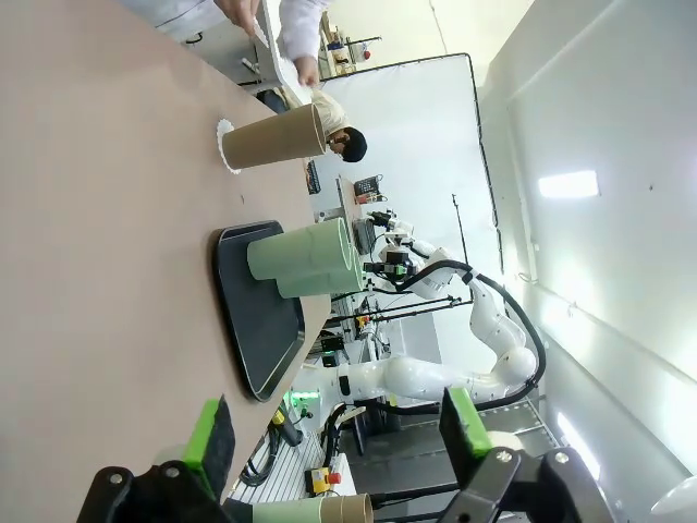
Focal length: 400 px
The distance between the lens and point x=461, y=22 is 4.7m.
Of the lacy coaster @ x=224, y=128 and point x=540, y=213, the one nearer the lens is the lacy coaster @ x=224, y=128.
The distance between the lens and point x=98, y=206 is 0.3m.
